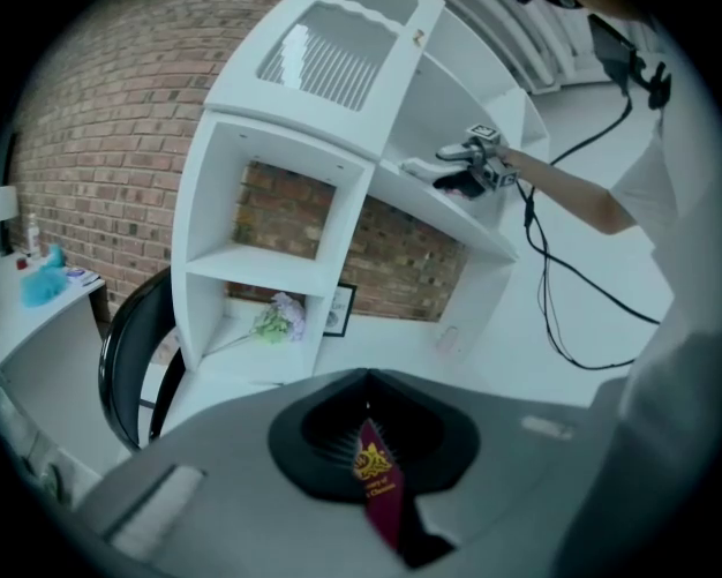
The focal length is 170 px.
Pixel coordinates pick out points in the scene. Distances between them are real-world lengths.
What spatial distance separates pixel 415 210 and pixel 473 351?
665 mm

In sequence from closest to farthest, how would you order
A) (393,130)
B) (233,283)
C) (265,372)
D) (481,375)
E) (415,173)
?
(415,173), (265,372), (393,130), (233,283), (481,375)

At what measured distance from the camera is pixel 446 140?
473mm

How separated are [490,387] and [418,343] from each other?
381mm

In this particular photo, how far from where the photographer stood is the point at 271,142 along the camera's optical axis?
0.223 meters

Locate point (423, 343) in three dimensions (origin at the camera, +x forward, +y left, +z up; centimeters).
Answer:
(81.1, -31.0, -27.0)

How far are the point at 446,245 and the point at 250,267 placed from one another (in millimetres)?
816

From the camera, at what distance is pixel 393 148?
465 mm

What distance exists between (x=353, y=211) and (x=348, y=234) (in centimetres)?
4.1

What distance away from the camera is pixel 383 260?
27.45 inches

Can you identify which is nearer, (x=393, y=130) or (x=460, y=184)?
(x=460, y=184)

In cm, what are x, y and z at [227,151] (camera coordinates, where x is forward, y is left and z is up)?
(22.9, 25.6, 26.0)

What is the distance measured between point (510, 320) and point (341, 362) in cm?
67.6

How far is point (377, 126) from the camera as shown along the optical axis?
0.221 m

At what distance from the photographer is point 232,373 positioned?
327 mm

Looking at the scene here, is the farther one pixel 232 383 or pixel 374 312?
pixel 374 312

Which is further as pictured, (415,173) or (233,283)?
(233,283)

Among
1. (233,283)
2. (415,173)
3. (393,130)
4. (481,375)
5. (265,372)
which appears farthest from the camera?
(481,375)

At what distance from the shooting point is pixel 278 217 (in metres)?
0.501

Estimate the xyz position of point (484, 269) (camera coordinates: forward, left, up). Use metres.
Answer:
(0.700, -0.574, 0.089)

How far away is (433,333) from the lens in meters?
0.873

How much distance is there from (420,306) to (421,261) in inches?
9.85

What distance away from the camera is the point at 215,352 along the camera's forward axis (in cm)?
34.8
